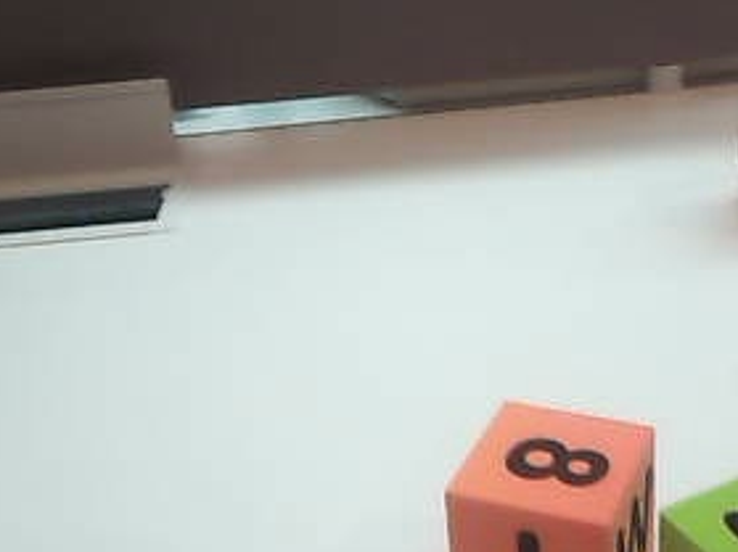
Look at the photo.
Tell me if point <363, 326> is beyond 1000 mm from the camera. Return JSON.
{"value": false}
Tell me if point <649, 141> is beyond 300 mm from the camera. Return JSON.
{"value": true}
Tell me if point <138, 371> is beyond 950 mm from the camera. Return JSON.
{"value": false}
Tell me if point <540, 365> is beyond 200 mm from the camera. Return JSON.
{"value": true}
